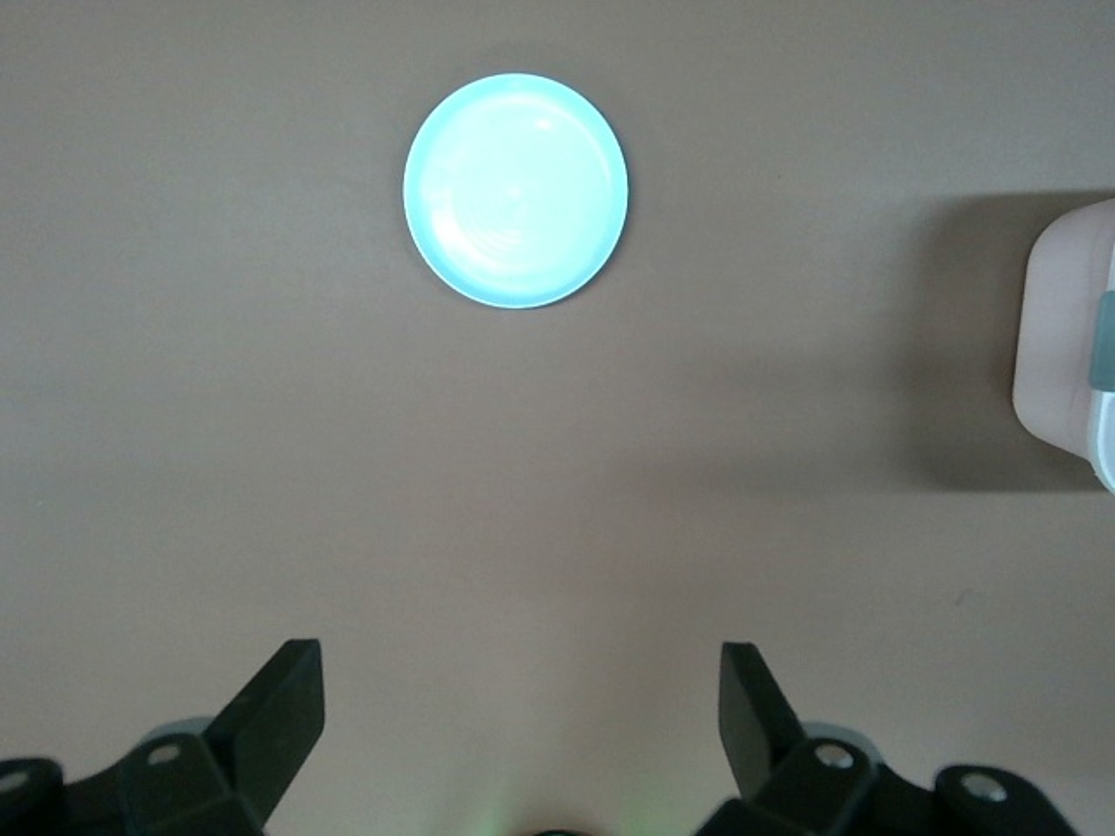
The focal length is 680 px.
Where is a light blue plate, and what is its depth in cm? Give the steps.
Pixel: (516, 173)
Edges: (516, 74), (516, 307)
Size in pixels = 307 − 74 = 233 px
Real size ≈ 18.5 cm
Depth = focal length × real size ÷ size in pixels = 680 × 18.5 ÷ 233 = 54.0 cm
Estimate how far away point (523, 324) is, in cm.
59.2
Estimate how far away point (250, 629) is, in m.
0.659
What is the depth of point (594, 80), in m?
0.551
